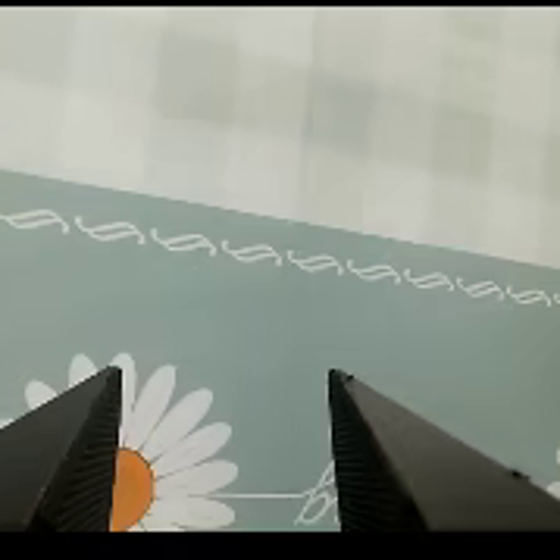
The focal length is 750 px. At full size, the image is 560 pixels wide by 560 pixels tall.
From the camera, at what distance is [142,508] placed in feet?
1.102

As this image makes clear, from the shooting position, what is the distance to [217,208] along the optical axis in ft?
1.162

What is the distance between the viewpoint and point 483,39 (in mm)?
426

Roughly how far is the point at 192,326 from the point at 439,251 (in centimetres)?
14.6

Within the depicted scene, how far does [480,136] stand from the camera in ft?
1.392

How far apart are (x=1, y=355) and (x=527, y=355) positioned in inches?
11.32

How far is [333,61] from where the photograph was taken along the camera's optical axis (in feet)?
1.257

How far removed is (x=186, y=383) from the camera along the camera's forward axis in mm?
346

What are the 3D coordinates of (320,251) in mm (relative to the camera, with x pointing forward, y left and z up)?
(379, -20, 14)

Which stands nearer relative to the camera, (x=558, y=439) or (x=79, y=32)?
(x=79, y=32)

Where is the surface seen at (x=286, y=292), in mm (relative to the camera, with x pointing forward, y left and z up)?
(370, -3, -6)

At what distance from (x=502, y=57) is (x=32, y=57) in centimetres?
26.0

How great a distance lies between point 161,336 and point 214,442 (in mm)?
57

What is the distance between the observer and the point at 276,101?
0.368 meters

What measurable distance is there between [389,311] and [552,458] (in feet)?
0.462

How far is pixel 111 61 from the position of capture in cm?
33.2

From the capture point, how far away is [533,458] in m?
0.438

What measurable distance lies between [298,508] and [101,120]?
0.682 ft

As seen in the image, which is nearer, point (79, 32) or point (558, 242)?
point (79, 32)

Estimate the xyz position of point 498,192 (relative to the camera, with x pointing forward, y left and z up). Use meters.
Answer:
(0.430, -0.123, 0.049)

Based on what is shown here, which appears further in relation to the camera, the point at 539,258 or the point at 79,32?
the point at 539,258
